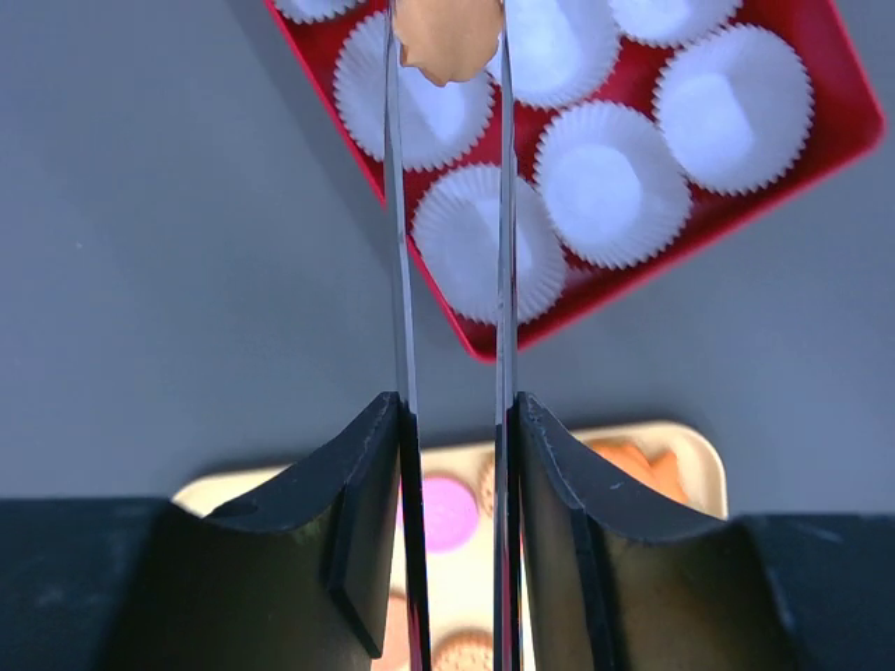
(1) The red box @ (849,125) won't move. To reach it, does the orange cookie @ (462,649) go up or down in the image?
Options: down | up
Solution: up
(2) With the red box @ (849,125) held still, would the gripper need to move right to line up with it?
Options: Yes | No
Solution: Yes
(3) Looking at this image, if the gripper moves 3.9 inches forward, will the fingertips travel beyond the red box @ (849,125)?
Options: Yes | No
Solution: No
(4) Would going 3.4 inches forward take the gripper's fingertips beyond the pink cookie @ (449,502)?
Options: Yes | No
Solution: Yes
